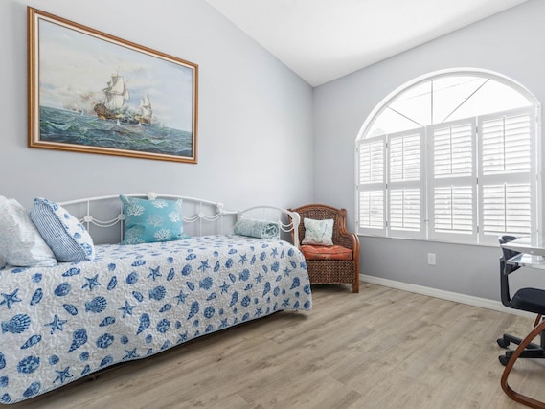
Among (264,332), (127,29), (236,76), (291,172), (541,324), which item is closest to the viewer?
(541,324)

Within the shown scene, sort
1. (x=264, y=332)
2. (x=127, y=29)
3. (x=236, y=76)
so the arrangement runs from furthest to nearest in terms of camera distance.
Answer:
(x=236, y=76) → (x=127, y=29) → (x=264, y=332)

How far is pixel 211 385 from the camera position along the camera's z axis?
54.0 inches

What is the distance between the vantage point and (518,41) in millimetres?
2196

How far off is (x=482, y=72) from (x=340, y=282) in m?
2.30

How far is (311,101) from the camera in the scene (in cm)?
380

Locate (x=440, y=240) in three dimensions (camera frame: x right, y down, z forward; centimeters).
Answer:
(160, 35, 264)

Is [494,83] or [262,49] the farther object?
[262,49]

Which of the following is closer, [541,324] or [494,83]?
[541,324]

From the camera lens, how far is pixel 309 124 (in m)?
3.77

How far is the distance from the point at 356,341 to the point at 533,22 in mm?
2747

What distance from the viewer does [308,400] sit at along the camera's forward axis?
1.25 metres

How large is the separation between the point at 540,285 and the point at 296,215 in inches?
76.6

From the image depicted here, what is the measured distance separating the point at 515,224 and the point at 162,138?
119 inches

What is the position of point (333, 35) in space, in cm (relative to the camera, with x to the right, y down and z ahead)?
(61, -168, 277)

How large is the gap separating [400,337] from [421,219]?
4.38 feet

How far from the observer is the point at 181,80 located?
2578 mm

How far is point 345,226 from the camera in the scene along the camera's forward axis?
3.35 meters

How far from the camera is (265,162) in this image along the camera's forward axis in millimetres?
3252

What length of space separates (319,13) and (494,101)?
1.74m

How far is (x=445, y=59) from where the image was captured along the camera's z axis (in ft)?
8.52

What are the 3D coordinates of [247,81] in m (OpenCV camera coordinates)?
(-0.27, -1.34, 3.07)
